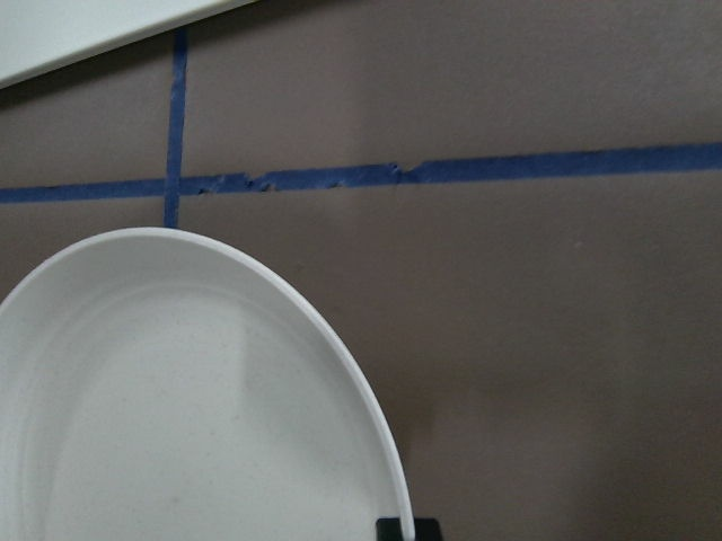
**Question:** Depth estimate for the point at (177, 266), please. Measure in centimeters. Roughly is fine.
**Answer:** Around 19 cm.

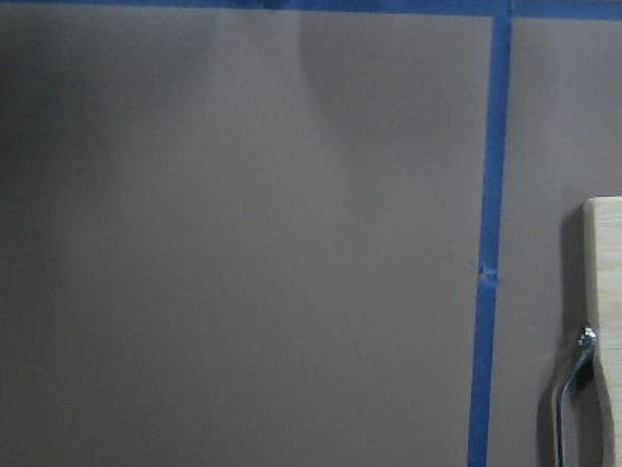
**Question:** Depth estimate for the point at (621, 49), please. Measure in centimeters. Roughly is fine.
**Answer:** Around 35 cm.

